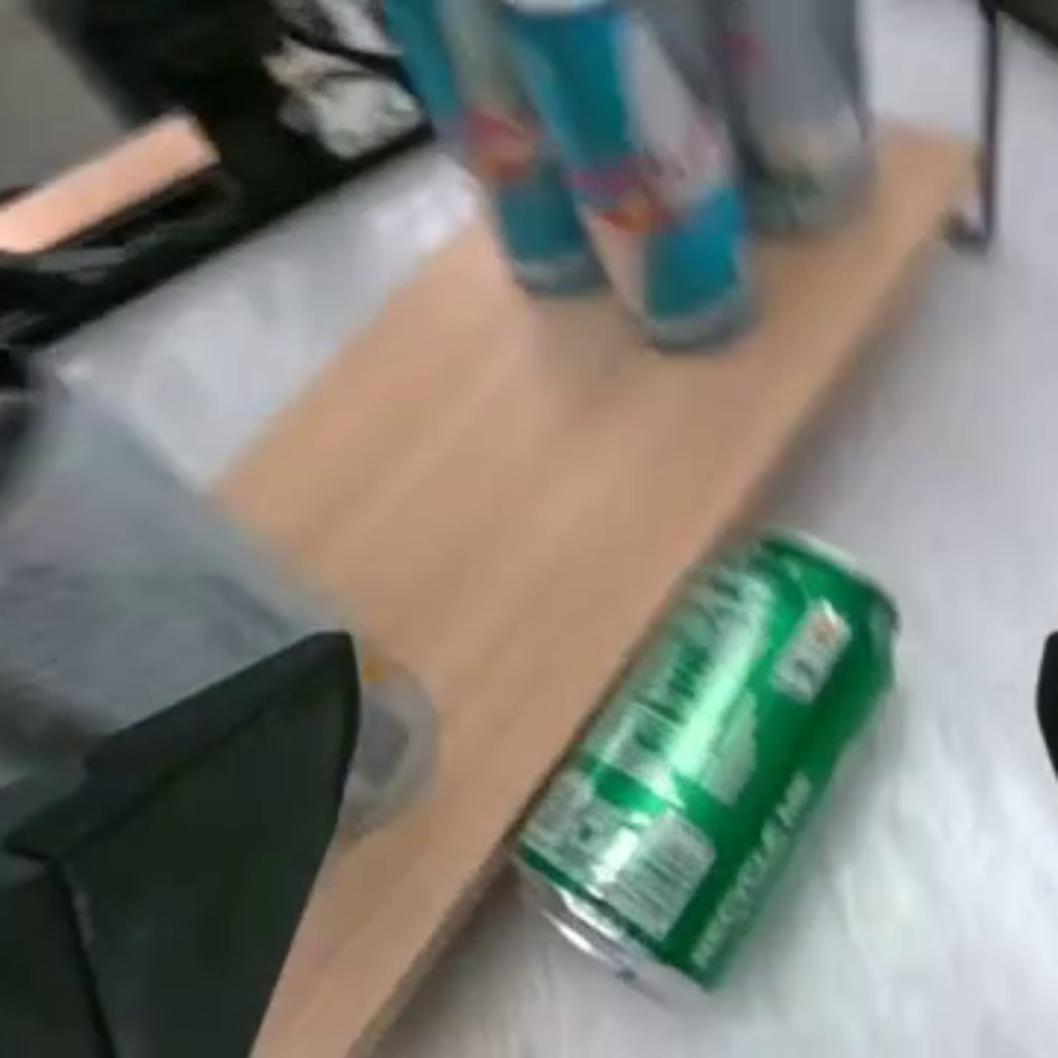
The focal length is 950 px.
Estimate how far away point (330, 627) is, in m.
0.243
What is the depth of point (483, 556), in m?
0.318
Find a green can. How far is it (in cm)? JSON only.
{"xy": [674, 806], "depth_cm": 23.5}
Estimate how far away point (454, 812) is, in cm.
27.3
